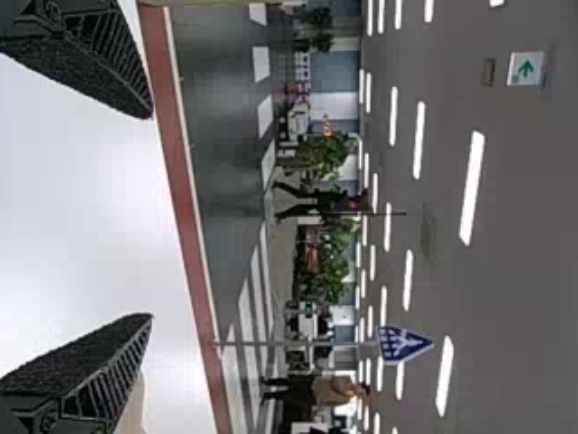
| further back: pixel 546,109 or pixel 436,208 | Pixel 436,208 |
| pixel 291,44 depth (from camera) | 11.67 m |
| camera depth of pixel 522,102 | 3.09 m |
| z offset pixel 353,85 from pixel 544,172 | 8.52 m |
| pixel 58,105 observed depth | 0.39 m |
| distance pixel 544,172 to pixel 353,85 | 9.21 m |
